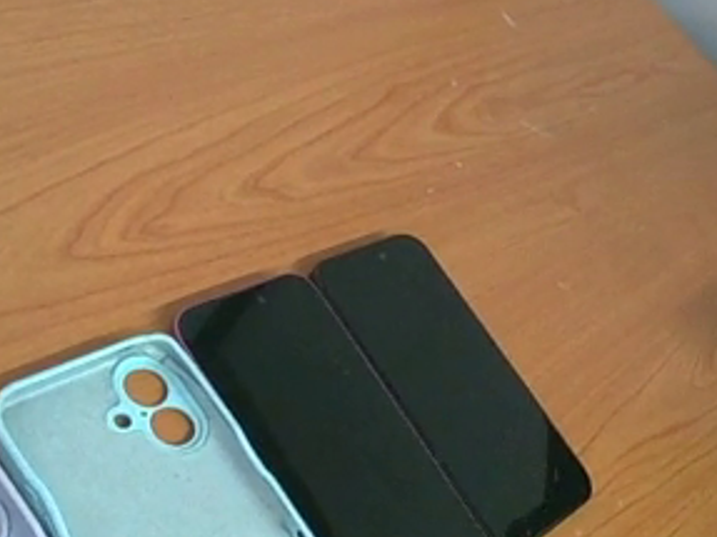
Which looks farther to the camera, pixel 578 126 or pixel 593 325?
pixel 578 126

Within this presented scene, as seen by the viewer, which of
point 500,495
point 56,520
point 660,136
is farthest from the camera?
point 660,136

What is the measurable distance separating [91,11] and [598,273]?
0.290 metres

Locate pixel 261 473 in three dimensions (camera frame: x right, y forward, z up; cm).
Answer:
(-3.4, 33.9, -7.2)

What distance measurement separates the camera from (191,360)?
0.353 meters

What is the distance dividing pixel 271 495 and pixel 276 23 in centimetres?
28.0

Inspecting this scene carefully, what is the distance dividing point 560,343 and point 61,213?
0.244 meters

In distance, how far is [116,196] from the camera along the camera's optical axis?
0.399 meters

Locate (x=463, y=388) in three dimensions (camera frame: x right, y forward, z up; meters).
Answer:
(0.045, 0.417, -0.052)

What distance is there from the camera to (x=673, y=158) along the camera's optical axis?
65.7 cm

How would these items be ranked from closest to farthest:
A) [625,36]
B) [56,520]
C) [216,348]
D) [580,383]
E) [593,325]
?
[56,520] → [216,348] → [580,383] → [593,325] → [625,36]

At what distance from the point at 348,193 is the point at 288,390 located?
0.436ft

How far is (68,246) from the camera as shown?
1.224 feet

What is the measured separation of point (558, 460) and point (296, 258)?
5.68 inches

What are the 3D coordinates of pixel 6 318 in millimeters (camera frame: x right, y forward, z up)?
(-122, 341, -18)

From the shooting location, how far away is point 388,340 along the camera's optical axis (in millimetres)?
412

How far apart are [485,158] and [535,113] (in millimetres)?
75

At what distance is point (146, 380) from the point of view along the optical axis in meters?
0.351

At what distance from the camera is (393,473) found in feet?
1.216

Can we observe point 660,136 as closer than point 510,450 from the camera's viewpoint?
No

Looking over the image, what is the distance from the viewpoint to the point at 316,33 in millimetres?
540

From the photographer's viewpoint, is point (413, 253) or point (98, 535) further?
point (413, 253)

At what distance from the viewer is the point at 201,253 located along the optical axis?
0.403 meters
